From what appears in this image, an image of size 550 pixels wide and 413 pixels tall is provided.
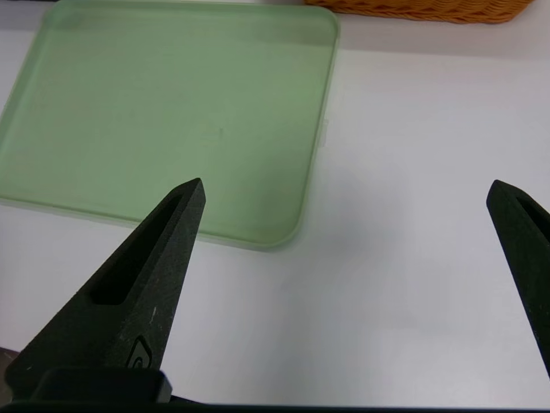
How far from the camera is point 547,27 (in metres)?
0.342

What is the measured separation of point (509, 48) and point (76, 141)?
47.3cm

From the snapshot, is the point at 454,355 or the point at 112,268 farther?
the point at 454,355

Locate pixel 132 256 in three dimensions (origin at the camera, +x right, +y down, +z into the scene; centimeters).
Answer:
(-3.3, 1.2, 9.0)

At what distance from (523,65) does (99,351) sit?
0.418 m

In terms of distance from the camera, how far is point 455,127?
338 mm

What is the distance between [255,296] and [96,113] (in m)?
0.286

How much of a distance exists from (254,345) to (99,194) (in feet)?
0.761

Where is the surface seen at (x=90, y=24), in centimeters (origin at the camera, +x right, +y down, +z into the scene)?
(-23.0, -22.8, 49.0)

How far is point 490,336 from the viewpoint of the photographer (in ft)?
0.933

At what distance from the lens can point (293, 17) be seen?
1.364 feet

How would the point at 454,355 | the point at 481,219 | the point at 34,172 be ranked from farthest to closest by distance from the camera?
the point at 34,172
the point at 481,219
the point at 454,355

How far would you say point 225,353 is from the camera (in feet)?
1.104

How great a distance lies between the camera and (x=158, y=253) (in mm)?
90

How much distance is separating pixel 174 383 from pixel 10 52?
46.8cm

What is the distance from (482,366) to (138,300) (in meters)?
0.301

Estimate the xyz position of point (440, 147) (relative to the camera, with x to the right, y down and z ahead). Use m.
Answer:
(0.157, -0.056, 0.337)

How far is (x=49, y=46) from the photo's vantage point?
49.6 centimetres

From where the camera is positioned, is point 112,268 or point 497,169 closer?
point 112,268

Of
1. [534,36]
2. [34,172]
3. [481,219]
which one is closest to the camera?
[481,219]

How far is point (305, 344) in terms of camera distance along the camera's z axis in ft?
1.053

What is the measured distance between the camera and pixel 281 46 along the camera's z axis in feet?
1.346
